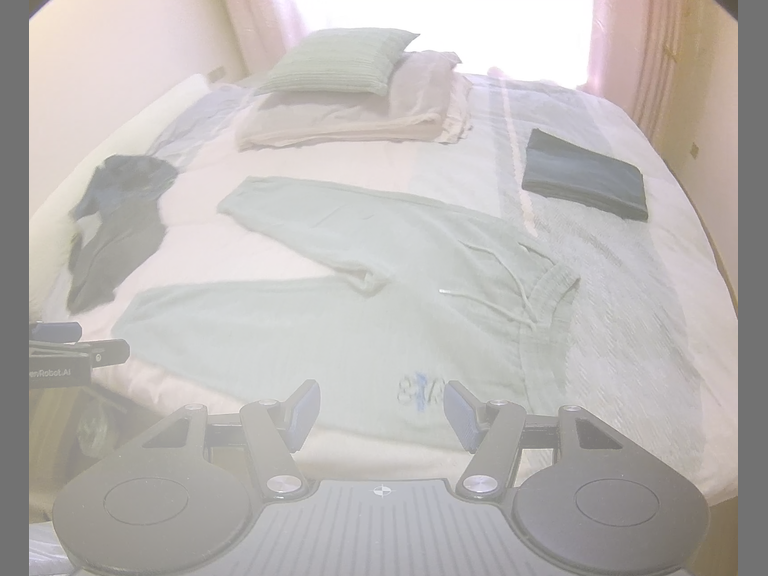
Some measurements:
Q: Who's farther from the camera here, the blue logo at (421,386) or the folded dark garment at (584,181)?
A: folded dark garment
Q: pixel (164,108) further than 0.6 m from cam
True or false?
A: true
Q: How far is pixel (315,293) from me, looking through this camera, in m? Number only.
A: 0.538
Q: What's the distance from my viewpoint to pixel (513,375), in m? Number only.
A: 0.416
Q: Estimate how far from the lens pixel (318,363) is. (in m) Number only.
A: 0.466
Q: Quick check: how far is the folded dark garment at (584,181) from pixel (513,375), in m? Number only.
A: 0.486
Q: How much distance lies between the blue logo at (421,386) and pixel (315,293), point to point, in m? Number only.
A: 0.229
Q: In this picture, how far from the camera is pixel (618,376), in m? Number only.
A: 0.379
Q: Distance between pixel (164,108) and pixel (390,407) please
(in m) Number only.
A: 1.549
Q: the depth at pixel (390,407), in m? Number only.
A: 0.413
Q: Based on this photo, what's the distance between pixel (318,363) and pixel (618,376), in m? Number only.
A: 0.436
